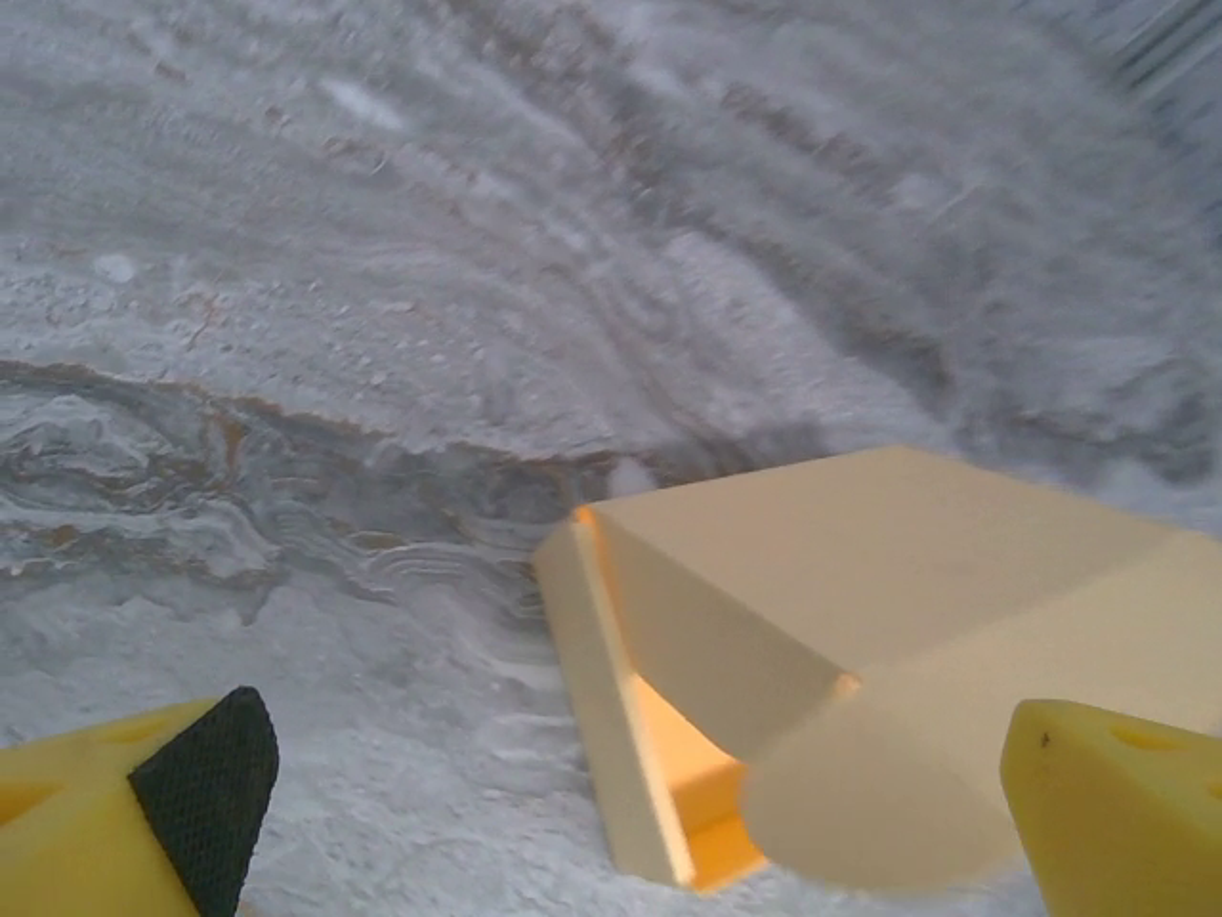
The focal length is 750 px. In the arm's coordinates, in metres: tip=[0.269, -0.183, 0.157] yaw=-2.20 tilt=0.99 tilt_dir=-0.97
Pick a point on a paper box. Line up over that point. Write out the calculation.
Paper box: at (879, 574)
Where the gripper would land: (402, 791)
Offset right in the image ≈ 0.088 m
Offset up in the image ≈ 0.046 m
Image right, in the arm's axes = (cos(yaw), sin(yaw)) = (cos(-2.20), sin(-2.20)) = (-0.589, -0.808)
Image up, in the arm's axes = (-sin(yaw), cos(yaw)) = (0.808, -0.589)
Move = offset right × image right + offset up × image up = 0.088 × (-0.589, -0.808) + 0.046 × (0.808, -0.589) = (-0.015, -0.098) m
New position = tip + move = (0.269, -0.183) + (-0.015, -0.098) = (0.254, -0.281) m
Length of the move = √((-0.015)² + (-0.098)²) = 0.099 m
Lined up to begin with (within 0.02 m)? 0.099 ≥ 0.02, so no
